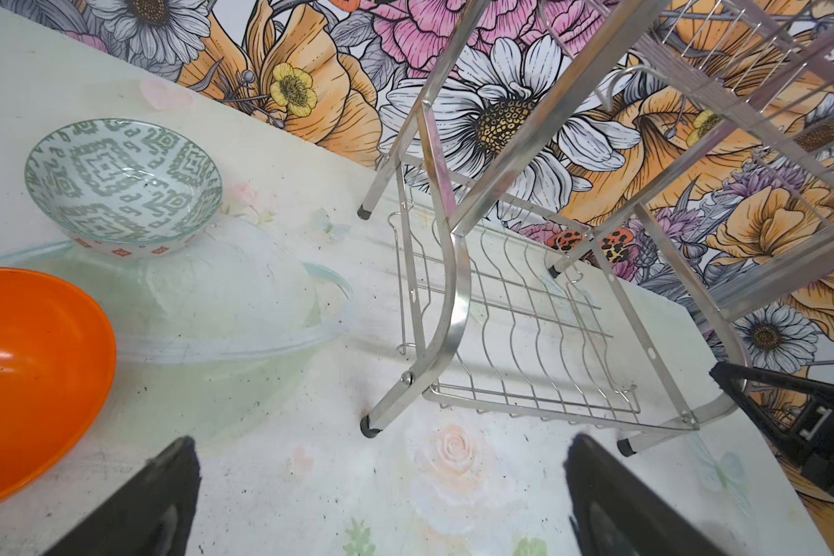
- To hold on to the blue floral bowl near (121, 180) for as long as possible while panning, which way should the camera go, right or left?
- left
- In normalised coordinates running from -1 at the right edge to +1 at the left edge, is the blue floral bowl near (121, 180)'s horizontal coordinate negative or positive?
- positive
